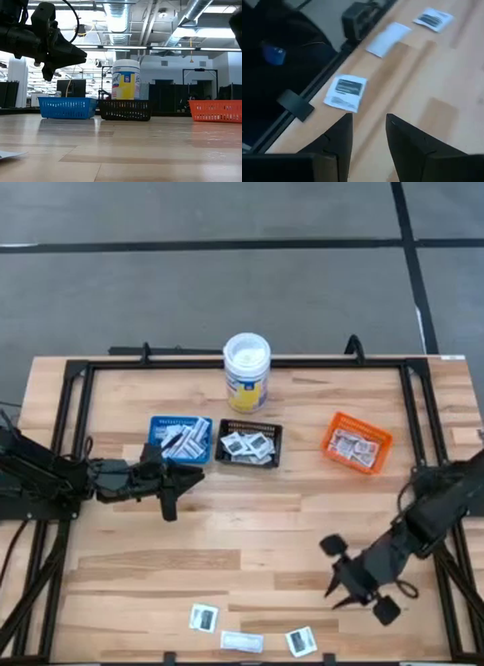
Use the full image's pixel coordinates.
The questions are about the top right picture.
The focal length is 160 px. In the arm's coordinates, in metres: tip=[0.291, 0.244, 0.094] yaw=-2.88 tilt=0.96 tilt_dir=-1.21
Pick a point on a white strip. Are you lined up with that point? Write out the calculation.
White strip: at (389, 38)
Spot straight below the gripper: (375, 155)
Error right in the image ~ 0.036 m
Error up in the image ~ 0.194 m
Image right, in the arm's axes = (cos(yaw), sin(yaw)) = (cos(-2.88), sin(-2.88)) = (-0.966, -0.259)
Image up, in the arm's axes = (-sin(yaw), cos(yaw)) = (0.259, -0.966)
Move = error right * image right + error up * image up = 0.036 * (-0.966, -0.259) + 0.194 * (0.259, -0.966) = (0.015, -0.197) m
Goal = tip + move = (0.291, 0.244) + (0.015, -0.197) = (0.306, 0.047) m
Distance to move = sqrt(0.015**2 + (-0.197)**2) = 0.198 m
Lined up (within 0.02 m)? 0.198 >= 0.02, so no
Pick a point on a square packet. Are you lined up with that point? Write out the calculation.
Square packet: at (346, 93)
Spot straight below the gripper: (375, 155)
Error right in the image ~ -0.038 m
Error up in the image ~ 0.088 m
Image right, in the arm's axes = (cos(yaw), sin(yaw)) = (cos(-2.88), sin(-2.88)) = (-0.966, -0.259)
Image up, in the arm's axes = (-sin(yaw), cos(yaw)) = (0.259, -0.966)
Move = error right * image right + error up * image up = -0.038 * (-0.966, -0.259) + 0.088 * (0.259, -0.966) = (0.059, -0.075) m
Goal = tip + move = (0.291, 0.244) + (0.059, -0.075) = (0.350, 0.169) m
Distance to move = sqrt(0.059**2 + (-0.075)**2) = 0.095 m
Lined up (within 0.02 m)? 0.095 >= 0.02, so no
